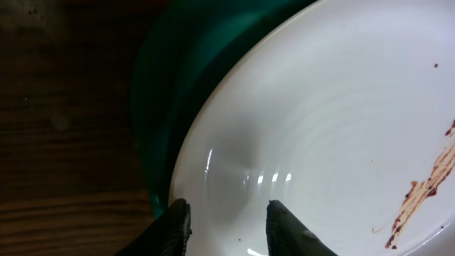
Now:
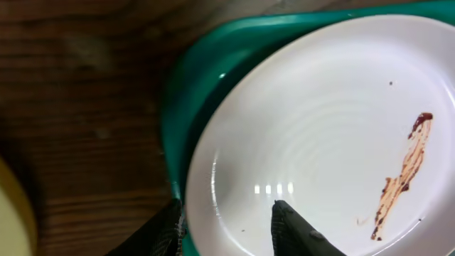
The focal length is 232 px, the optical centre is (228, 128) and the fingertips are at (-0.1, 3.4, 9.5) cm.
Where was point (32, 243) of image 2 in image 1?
out of view
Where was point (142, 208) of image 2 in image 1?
[118, 213]
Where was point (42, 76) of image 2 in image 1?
out of view
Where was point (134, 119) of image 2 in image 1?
[100, 104]
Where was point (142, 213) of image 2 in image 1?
[118, 219]
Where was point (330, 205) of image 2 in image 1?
[344, 212]
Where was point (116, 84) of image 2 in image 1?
[75, 57]
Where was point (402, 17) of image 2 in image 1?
out of view
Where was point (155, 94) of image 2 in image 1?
[127, 71]
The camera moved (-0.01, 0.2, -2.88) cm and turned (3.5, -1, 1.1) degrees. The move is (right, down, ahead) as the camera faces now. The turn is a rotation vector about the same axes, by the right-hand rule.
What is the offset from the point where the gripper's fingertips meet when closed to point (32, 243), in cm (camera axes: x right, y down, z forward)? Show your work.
In image 1: out of view, so can't triangulate
Depth ~ 12.9 cm
Right of the camera ~ -11.1 cm
Down from the camera ~ 6.5 cm
Offset = (right, down, depth) - fingertips = (-11.1, 6.5, 12.9) - (-0.1, 3.4, 9.5) = (-11.0, 3.1, 3.4) cm
Between the fingers? no
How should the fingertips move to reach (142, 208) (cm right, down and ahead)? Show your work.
In image 1: (118, 213)
Lens distortion: small
Without the rotation = (118, 213) rotated by (-3.5, 1, -1.1) degrees = (122, 231)
Parallax in y = 231 - 208 = 23 px
Pixels from centre = 231 - 128 = 103 px
Depth = (focal length * move down - pixels from centre * move ahead) / parallax = (232 * 0.2 - 103 * (-2.88)) / 23 = (46.4 - (-296.64)) / 23 = 343.04 / 23 = 14.9 cm
Right of the camera = (x - centre x) * depth / focal length = (142 - 228) * 14.9 / 232 = -5.5 cm
Down from the camera = (y - centre y) * depth / focal length = (208 - 128) * 14.9 / 232 = 5.1 cm
Offset = (right, down, depth) - fingertips = (-5.5, 5.1, 14.9) - (-0.1, 3.4, 9.5) = (-5.4, 1.7, 5.4) cm
Between the fingers? no
